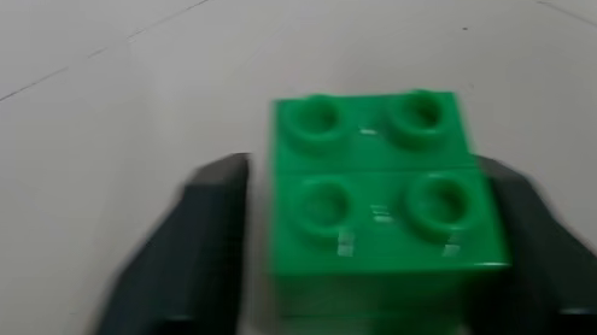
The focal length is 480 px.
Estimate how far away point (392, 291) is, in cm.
7.0
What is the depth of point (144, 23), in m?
0.153
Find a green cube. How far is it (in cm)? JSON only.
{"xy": [385, 225], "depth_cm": 6.9}
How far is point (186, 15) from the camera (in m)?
0.154
